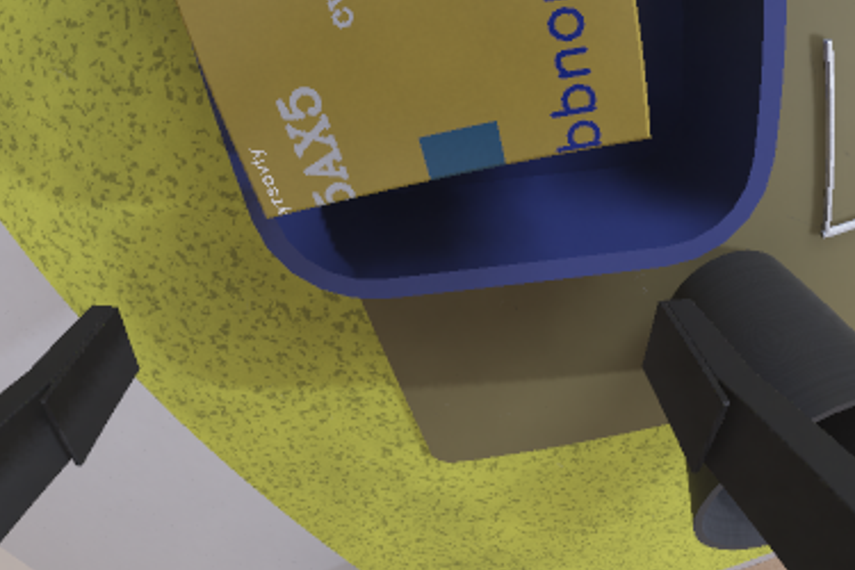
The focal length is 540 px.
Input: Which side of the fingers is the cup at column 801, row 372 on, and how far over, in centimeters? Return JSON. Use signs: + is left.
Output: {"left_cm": -11.4}
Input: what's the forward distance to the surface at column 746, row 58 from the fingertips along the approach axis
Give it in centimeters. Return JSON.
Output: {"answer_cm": 3.7}
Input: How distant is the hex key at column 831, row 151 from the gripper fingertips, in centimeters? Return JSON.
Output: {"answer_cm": 17.6}
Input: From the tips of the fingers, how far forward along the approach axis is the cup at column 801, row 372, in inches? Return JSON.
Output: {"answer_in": 0.6}
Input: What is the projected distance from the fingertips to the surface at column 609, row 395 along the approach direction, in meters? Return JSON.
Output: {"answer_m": 0.099}
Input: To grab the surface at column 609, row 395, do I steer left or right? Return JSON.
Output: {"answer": "right"}
